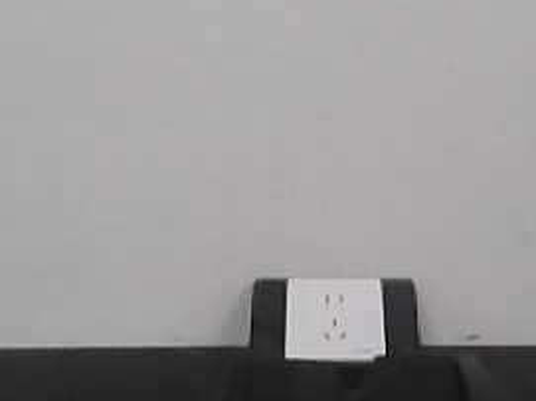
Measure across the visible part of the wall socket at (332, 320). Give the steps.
Physical size ≈ 8.2 cm
Edge pixels: (287, 320), (382, 320)
Apparent size = 382 - 287 = 95 px
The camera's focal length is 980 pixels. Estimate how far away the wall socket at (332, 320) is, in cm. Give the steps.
Distance from the camera = focal length · physical size / apparent size = 980 · 8.2 / 95 = 84.6 cm
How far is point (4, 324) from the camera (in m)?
0.896
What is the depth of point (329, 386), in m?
0.109
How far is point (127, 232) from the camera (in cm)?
87.7
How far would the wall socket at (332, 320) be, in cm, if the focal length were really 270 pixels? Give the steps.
Distance from the camera = focal length · physical size / apparent size = 270 · 8.2 / 95 = 23.3 cm
